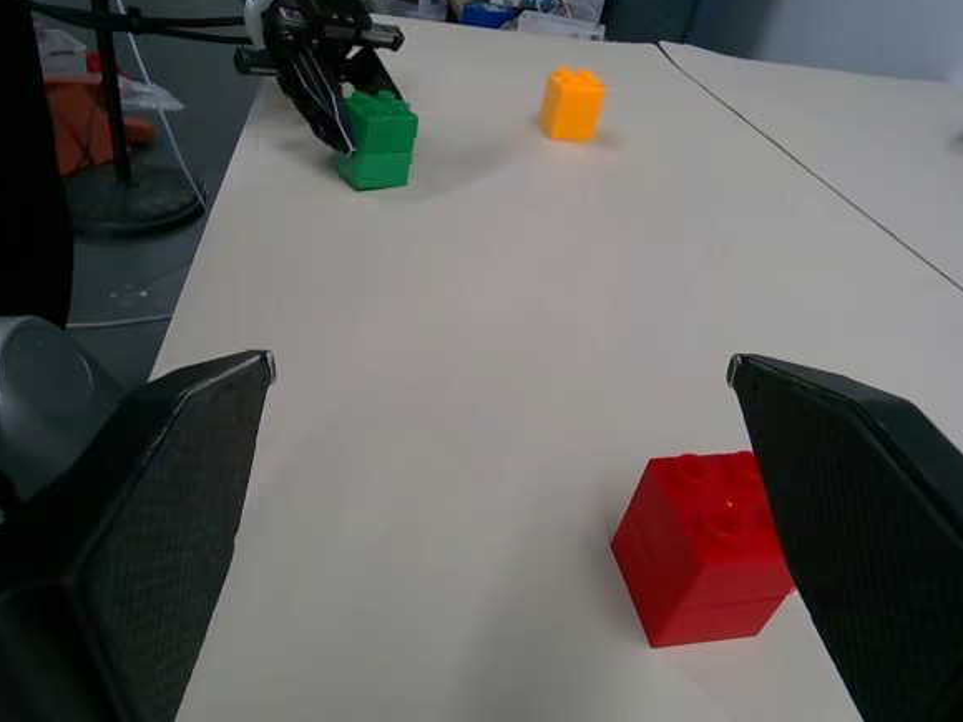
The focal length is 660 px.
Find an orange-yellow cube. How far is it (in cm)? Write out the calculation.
Pixel: (573, 103)
Opposite edges: (567, 140), (579, 69)
Apparent size = √((579 - 567)² + (140 - 69)²) = 72 px
Physical size ≈ 4.7 cm
Depth = focal length · physical size / apparent size = 660 · 4.7 / 72 = 43.1 cm
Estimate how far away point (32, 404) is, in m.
0.327
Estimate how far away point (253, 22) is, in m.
0.362
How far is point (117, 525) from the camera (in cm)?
5.7
